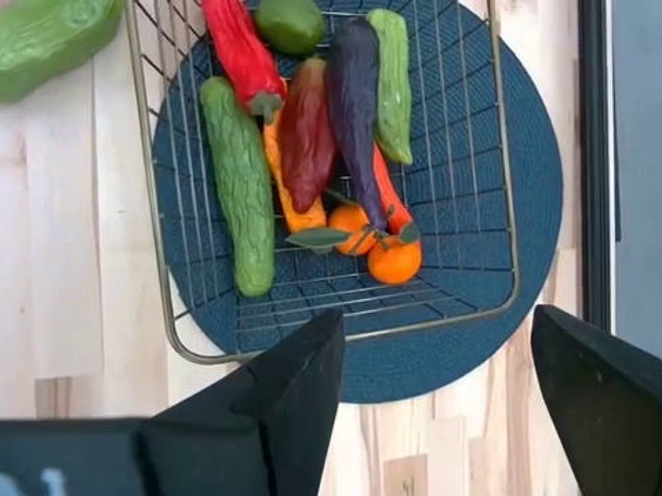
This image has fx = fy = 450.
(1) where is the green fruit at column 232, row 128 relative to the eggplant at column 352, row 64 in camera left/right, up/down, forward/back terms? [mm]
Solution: left: 89 millimetres, down: 48 millimetres, forward: 0 millimetres
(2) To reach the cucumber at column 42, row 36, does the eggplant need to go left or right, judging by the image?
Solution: left
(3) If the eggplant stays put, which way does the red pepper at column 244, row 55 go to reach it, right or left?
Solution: right
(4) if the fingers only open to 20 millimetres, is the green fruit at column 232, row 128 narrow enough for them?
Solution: no
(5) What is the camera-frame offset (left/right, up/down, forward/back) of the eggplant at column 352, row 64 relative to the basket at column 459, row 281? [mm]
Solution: left: 94 millimetres, up: 168 millimetres, back: 101 millimetres
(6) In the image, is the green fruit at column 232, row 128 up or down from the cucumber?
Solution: down
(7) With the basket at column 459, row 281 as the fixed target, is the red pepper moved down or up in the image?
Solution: down
